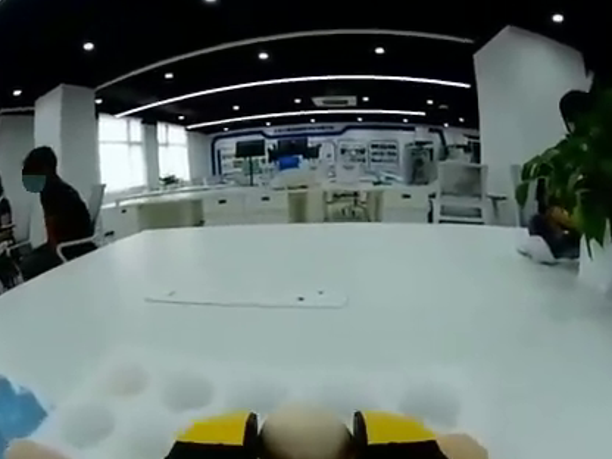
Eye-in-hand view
What's the distance from my viewpoint to the spot at pixel column 520, row 116? Use a full sentence. -> The range from the camera to the spot at pixel column 520, row 116 is 2.47 m.
What's the distance from my viewpoint to the spot at pixel column 153, row 108? Use a full sentence. -> The range from the camera to the spot at pixel column 153, row 108 is 5.26 m.
What's the distance from my viewpoint to the spot at pixel column 149, row 147? Use a full sentence. -> The range from the camera to the spot at pixel column 149, row 147 is 5.45 m.
What's the distance from my viewpoint to the spot at pixel column 297, row 169? Use a full sentence. -> The range from the camera to the spot at pixel column 297, row 169 is 2.95 m.
What's the distance from my viewpoint to the spot at pixel column 119, row 77? Use a full sentence. -> The range from the camera to the spot at pixel column 119, row 77 is 3.70 m.
What's the distance from my viewpoint to the spot at pixel column 81, row 239? Use a full sentence. -> The range from the camera to the spot at pixel column 81, row 239 is 1.66 m.
What's the z-distance of the spot at pixel column 500, row 158 from the camera? Use a full sentence. -> From where the picture was taken, the spot at pixel column 500, row 158 is about 2.95 m away.
